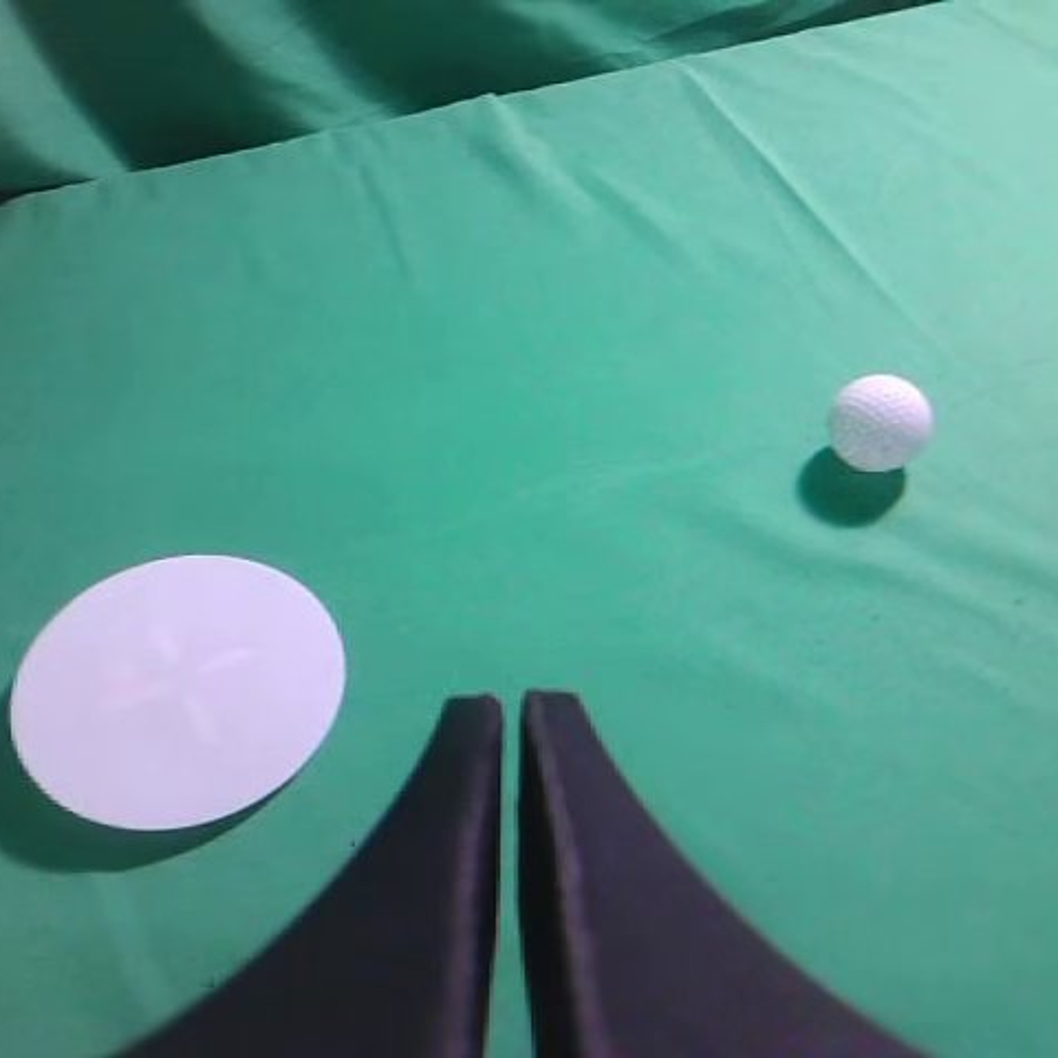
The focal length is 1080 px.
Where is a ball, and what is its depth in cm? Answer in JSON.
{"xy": [880, 419], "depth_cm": 42.8}
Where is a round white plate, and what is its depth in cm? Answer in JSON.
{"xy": [170, 699], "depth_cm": 39.6}
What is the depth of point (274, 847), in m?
0.362
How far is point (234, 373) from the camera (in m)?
0.537
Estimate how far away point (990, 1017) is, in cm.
31.0
